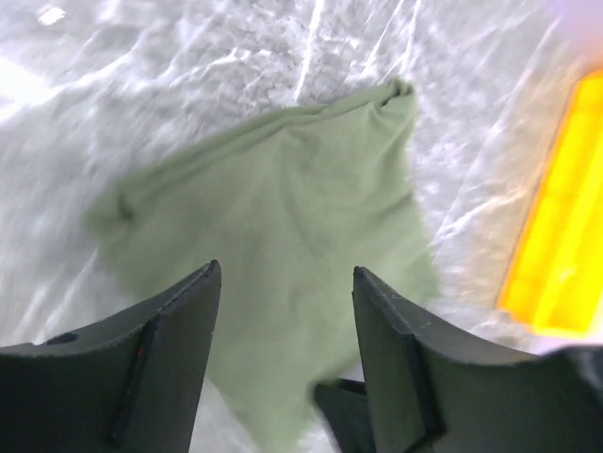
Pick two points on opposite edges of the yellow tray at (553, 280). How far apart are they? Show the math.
Actual size: about 35.1 cm
Edge pixels: (545, 334), (575, 85)
Size in pixels = sqrt((575 - 545)^2 + (334 - 85)^2) = 251 px
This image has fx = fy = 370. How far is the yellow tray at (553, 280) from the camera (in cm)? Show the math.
Distance from the camera = focal length * actual size / size in pixels = 370 * 35.1 / 251 = 51.7 cm
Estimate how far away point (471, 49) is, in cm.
36.6
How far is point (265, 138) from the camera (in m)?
0.261
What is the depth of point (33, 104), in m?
0.183
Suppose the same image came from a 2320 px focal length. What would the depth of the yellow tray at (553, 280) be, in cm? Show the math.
Distance from the camera = focal length * actual size / size in pixels = 2320 * 35.1 / 251 = 324.4 cm
